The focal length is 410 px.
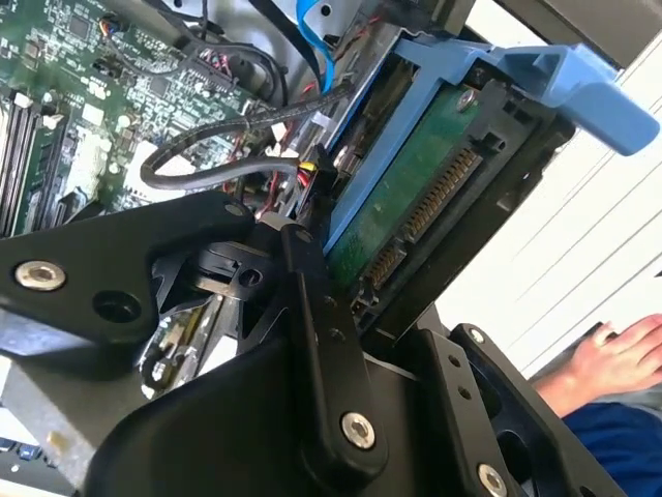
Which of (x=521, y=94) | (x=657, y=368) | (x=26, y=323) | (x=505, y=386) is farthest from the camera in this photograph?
(x=657, y=368)

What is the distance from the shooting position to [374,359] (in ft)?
0.313

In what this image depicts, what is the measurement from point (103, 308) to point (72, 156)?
1.005 feet

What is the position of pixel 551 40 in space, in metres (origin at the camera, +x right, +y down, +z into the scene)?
(0.078, -0.073, 0.143)

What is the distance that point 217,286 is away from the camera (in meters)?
0.105

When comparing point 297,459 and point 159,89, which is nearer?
point 297,459

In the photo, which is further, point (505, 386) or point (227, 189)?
point (227, 189)

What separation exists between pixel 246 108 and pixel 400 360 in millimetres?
242

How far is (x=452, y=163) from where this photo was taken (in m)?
0.092

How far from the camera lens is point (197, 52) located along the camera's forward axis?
277 millimetres

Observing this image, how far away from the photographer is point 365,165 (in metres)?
0.129

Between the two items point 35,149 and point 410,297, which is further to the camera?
point 35,149

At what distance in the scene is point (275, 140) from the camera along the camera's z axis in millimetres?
286

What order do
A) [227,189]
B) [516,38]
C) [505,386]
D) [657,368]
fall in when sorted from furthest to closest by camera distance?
[657,368] > [227,189] > [516,38] > [505,386]

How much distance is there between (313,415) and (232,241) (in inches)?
2.18

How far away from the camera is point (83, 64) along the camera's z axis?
0.931ft

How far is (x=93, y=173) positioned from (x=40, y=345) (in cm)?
30.7

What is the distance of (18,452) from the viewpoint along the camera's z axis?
31.4cm

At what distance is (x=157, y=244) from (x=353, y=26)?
168 mm

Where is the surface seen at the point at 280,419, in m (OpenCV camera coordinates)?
(-0.008, 0.029, 0.070)

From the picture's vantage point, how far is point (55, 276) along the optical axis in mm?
68

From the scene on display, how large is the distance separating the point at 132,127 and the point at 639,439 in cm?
90.1

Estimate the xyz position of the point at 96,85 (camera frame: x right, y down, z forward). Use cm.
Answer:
(-16.7, -11.5, 29.1)
